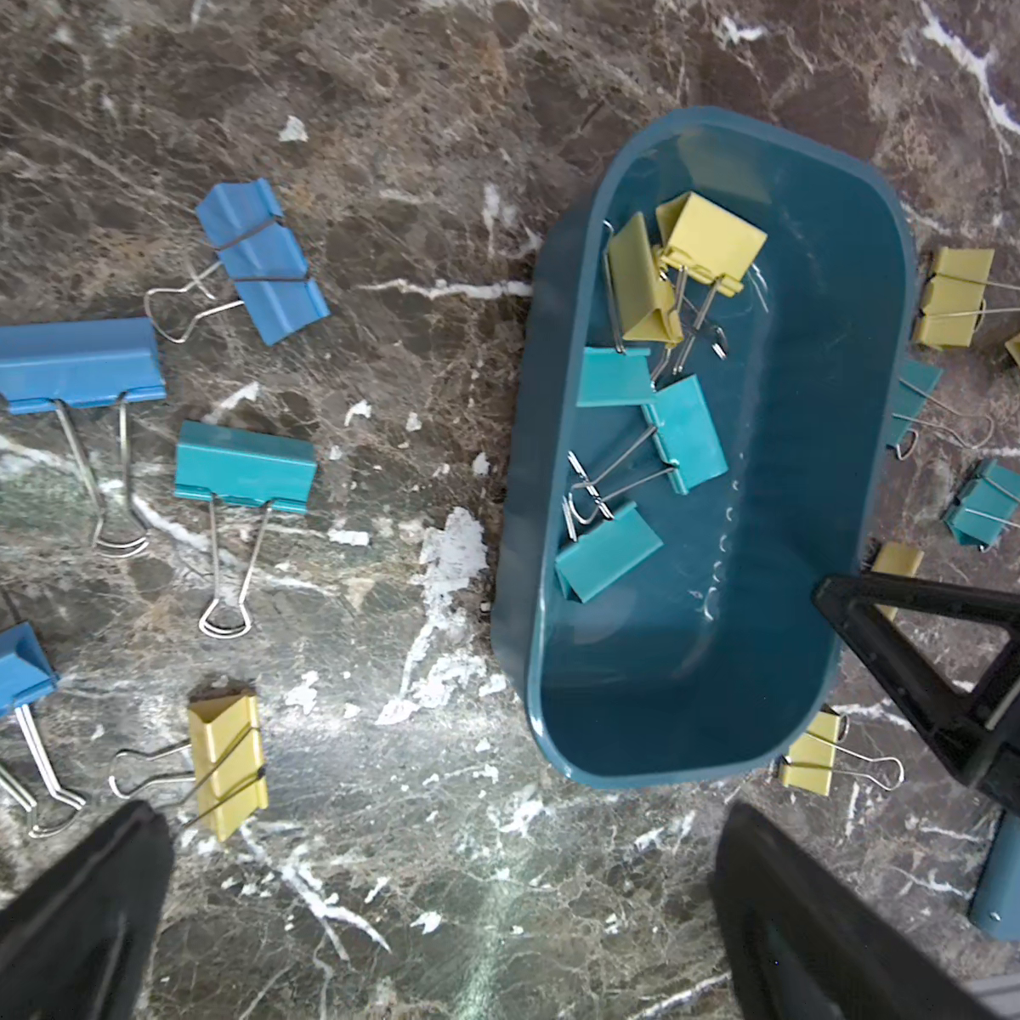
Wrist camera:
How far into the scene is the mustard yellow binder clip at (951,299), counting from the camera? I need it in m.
0.326 m

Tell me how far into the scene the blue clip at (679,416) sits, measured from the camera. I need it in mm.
277 mm

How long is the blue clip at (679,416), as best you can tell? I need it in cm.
4.9 cm

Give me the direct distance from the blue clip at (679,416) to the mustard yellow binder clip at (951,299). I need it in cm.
19.7 cm

